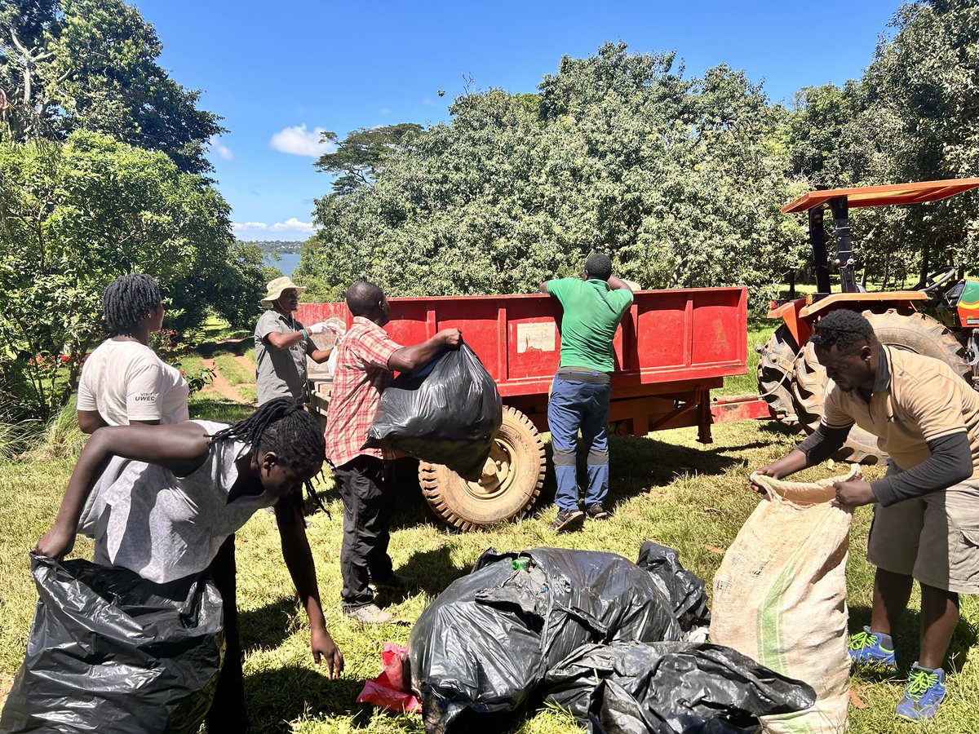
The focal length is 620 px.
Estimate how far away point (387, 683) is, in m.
2.660
